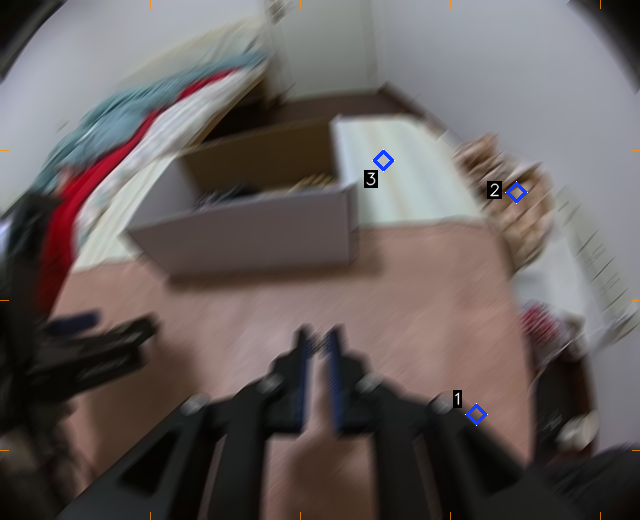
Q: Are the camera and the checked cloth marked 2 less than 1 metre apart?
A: Yes
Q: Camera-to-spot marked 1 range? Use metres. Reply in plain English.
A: Around 0.11 metres.
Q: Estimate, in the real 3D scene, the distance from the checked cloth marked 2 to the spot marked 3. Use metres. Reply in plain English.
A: About 0.53 metres, straight-line.
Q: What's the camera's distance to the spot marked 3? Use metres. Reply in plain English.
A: Close to 0.27 metres.
